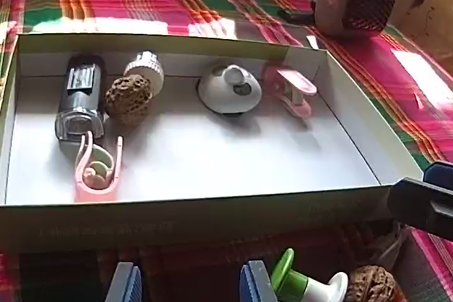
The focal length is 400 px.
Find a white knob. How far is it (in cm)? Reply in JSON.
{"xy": [230, 88], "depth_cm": 27.0}
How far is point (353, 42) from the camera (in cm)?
43.9
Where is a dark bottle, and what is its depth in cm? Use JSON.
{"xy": [79, 98], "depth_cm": 22.2}
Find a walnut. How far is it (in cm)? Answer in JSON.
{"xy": [129, 98], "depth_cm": 22.9}
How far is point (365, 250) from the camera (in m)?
0.216
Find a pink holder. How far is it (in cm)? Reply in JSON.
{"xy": [94, 174], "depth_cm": 19.3}
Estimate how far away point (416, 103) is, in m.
0.368
